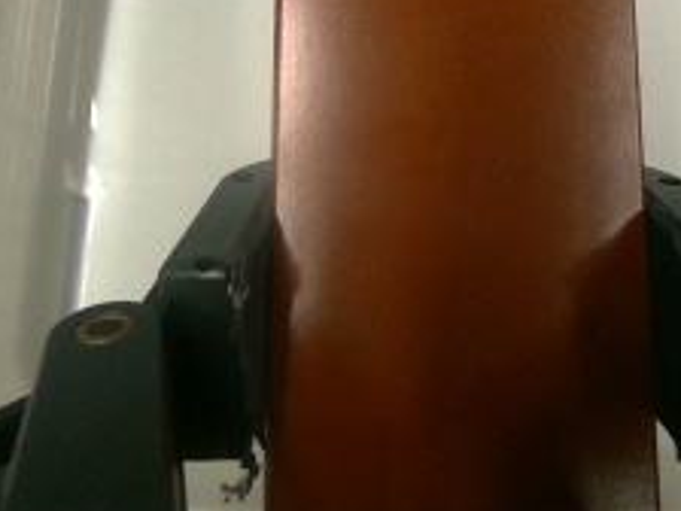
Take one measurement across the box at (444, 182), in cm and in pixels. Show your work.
Actual span ≈ 4.3 cm
Endpoints: (278, 182), (639, 182)
Apparent span = 639 - 278 = 361 px
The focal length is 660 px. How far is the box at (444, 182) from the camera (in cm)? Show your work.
Depth = focal length * actual span / apparent span = 660 * 4.3 / 361 = 7.9 cm
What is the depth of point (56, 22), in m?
0.15
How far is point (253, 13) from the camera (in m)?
0.16
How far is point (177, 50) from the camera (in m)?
0.16
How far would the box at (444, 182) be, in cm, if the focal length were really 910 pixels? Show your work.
Depth = focal length * actual span / apparent span = 910 * 4.3 / 361 = 10.8 cm
